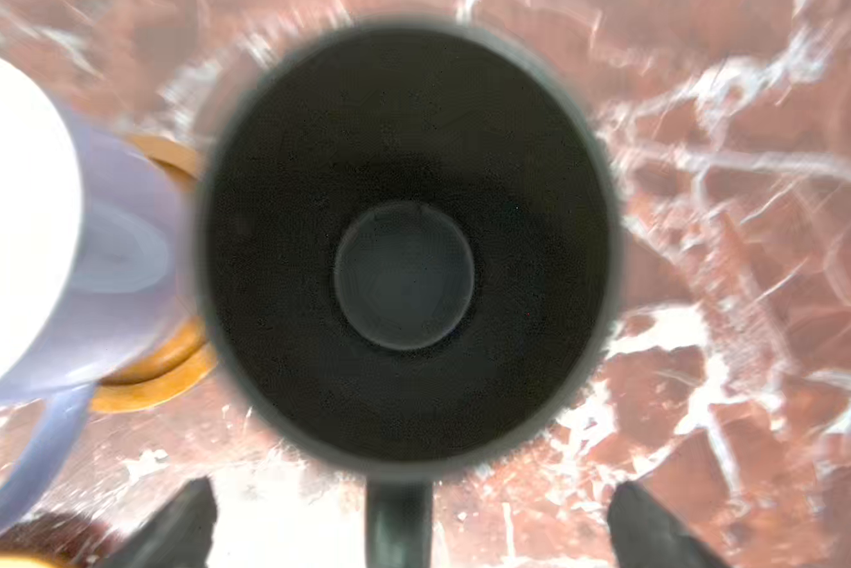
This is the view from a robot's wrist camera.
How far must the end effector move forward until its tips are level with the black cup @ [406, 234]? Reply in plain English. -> The along-axis distance from the fingertips to the black cup @ [406, 234] works out to 4.3 in.
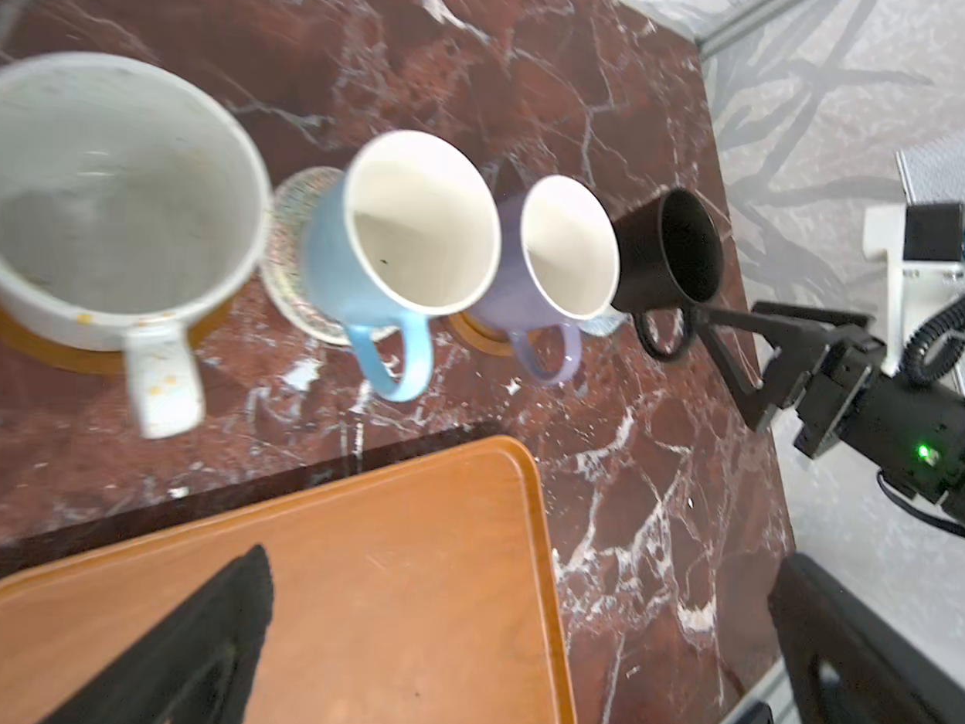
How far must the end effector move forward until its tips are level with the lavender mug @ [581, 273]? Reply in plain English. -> The along-axis distance from the fingertips to the lavender mug @ [581, 273] works out to 10.7 in.
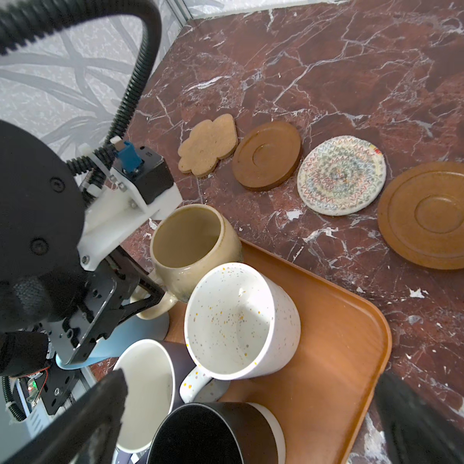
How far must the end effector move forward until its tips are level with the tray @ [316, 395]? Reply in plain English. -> The along-axis distance from the fingertips to the tray @ [316, 395] works out to 3.9 in.
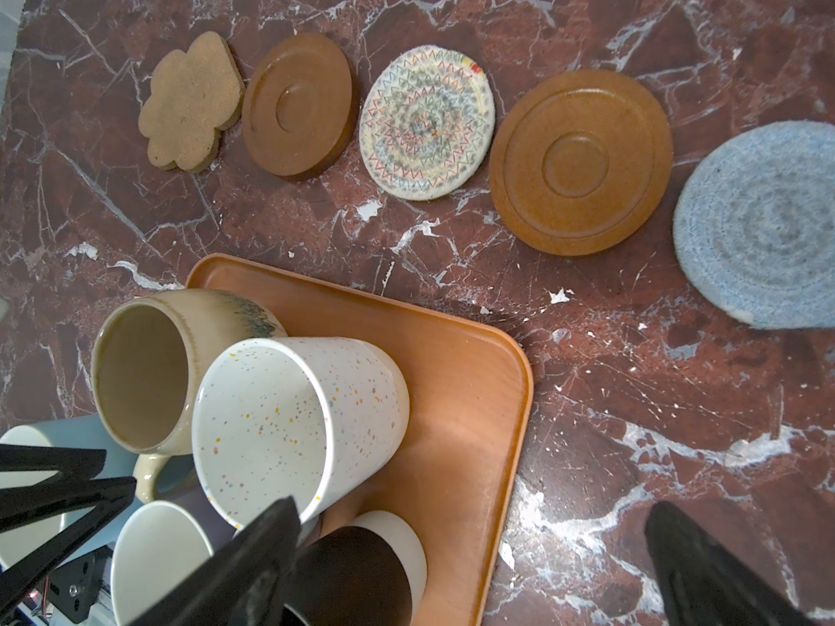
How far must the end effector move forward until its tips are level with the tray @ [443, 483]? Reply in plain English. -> The along-axis distance from the fingertips to the tray @ [443, 483] works out to 4.2 in.
